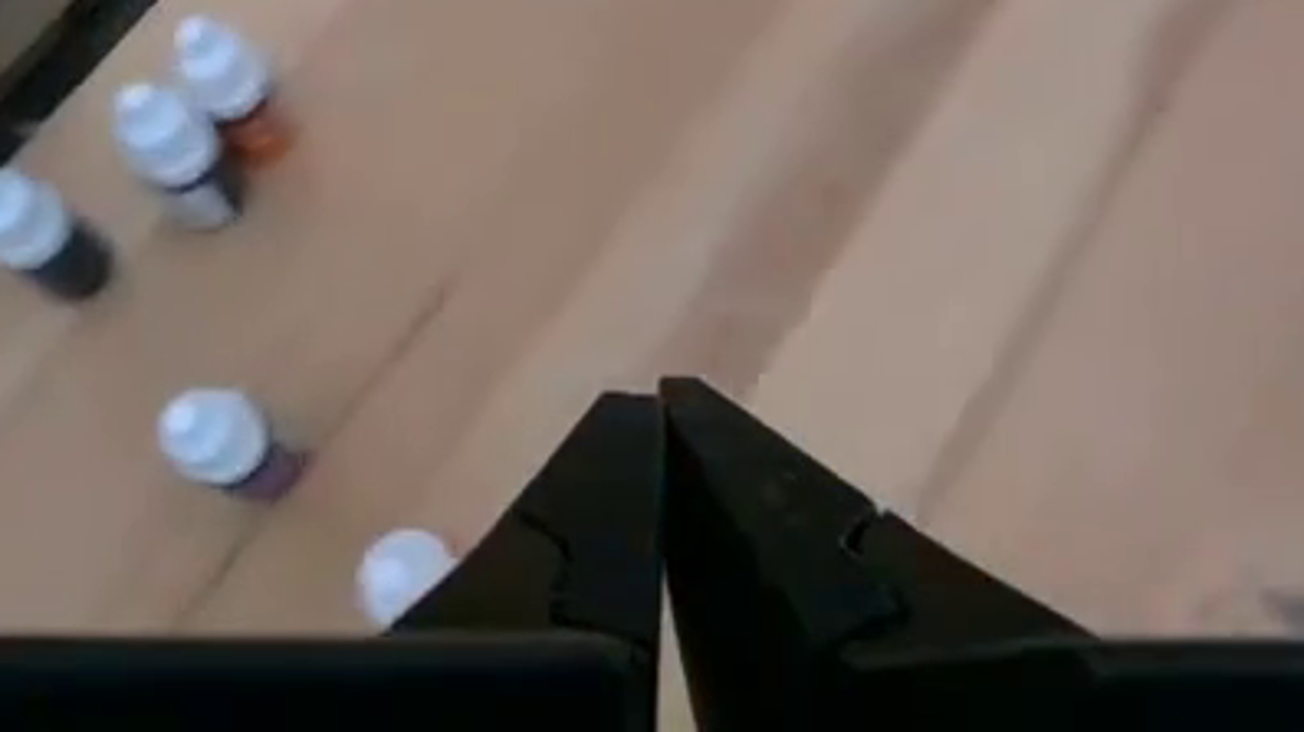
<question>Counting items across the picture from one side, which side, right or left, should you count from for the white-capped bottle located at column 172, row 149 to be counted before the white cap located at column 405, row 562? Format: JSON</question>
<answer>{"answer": "left"}</answer>
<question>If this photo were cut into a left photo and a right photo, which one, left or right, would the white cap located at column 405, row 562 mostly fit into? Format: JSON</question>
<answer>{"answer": "left"}</answer>
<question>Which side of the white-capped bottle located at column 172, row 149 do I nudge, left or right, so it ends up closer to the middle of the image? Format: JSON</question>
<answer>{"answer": "left"}</answer>
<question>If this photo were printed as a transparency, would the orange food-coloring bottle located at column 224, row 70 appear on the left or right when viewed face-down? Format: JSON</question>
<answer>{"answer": "right"}</answer>
